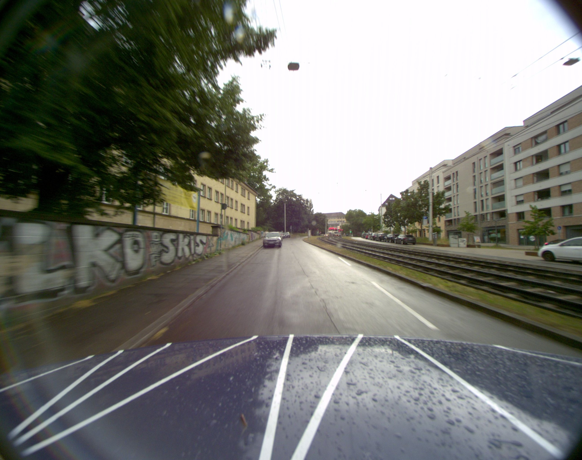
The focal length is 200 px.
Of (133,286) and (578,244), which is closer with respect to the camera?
(133,286)

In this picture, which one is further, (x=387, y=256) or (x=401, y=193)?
(x=401, y=193)

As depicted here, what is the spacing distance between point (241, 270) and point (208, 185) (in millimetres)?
27301

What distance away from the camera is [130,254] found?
5314mm

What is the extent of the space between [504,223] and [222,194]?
169ft

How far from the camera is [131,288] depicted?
5.37 meters

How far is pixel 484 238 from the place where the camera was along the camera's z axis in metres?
42.0

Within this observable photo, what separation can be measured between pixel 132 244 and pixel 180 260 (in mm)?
2441

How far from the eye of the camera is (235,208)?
140 ft

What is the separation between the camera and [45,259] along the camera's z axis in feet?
11.3

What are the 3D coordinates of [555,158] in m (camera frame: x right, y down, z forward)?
(37.40, -10.48, 29.01)

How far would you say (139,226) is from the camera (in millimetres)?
19469

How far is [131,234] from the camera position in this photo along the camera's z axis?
17.4ft

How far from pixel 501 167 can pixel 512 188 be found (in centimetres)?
873

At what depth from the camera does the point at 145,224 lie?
2051cm

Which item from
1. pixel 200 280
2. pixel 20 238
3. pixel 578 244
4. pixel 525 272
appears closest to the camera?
pixel 20 238

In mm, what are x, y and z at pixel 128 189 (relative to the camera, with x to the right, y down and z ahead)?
(-4962, -1312, 6220)

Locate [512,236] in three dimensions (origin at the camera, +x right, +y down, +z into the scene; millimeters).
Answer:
(38435, 745, 35611)

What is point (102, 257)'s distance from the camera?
450 centimetres

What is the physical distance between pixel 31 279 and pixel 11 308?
451 mm

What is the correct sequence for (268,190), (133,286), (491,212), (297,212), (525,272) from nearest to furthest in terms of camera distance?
(133,286) → (525,272) → (491,212) → (268,190) → (297,212)

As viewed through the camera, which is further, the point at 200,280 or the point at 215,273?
the point at 215,273

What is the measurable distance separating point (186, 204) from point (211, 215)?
2383 centimetres
